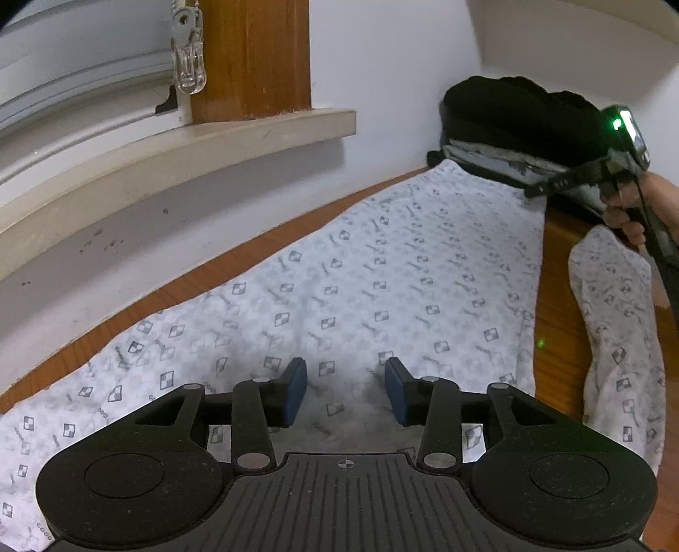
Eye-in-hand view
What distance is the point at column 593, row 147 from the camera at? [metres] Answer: 0.348
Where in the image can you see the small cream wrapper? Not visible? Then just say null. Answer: null
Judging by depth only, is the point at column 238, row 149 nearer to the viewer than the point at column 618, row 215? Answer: Yes.
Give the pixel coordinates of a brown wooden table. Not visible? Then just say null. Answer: column 556, row 297
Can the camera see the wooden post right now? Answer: Yes.
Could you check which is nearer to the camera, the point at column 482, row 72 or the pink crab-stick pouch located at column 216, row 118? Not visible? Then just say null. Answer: null
